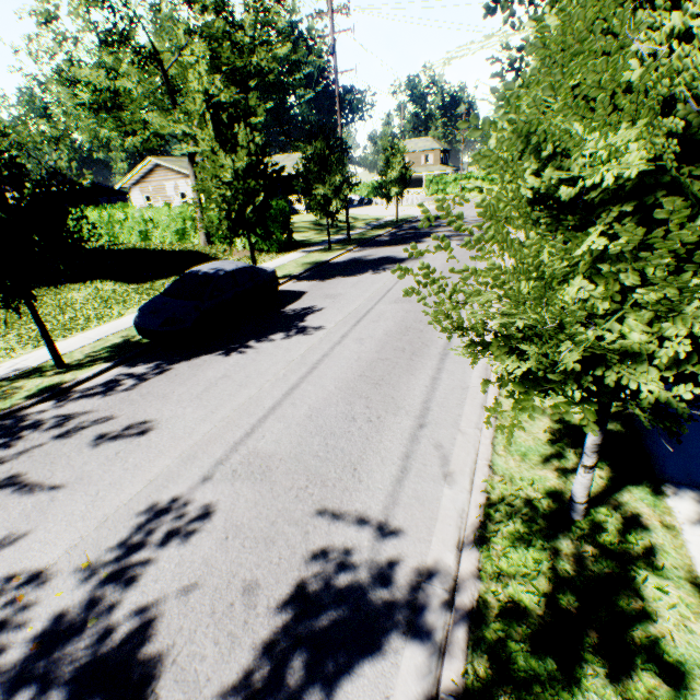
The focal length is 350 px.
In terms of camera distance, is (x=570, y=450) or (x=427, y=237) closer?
(x=570, y=450)

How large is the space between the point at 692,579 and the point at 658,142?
3.98m

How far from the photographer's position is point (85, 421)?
676 cm

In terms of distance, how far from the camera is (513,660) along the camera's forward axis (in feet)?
9.40

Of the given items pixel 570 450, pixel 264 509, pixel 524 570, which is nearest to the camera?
pixel 524 570

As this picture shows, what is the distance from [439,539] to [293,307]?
30.4ft

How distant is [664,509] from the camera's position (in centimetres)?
401

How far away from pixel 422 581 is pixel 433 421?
268 centimetres

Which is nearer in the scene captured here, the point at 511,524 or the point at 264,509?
the point at 511,524

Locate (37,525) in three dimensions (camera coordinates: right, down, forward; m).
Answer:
(-4.12, 2.32, 4.62)

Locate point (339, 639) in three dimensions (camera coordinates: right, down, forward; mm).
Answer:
(-96, 2664, 3223)

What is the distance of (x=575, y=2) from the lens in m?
2.44

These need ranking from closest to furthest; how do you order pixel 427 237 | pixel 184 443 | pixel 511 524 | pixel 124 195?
pixel 511 524, pixel 184 443, pixel 427 237, pixel 124 195

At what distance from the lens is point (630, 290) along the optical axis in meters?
2.21

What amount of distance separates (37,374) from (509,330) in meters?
10.7

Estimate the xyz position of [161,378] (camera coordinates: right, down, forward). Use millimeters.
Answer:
(-4376, 672, 8117)

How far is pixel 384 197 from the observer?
98.1ft

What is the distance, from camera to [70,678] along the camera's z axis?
311 centimetres

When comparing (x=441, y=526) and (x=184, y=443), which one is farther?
(x=184, y=443)

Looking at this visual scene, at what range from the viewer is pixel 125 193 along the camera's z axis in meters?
55.6

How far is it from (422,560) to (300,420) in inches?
123

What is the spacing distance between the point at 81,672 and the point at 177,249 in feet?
75.6

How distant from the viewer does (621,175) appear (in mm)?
2174
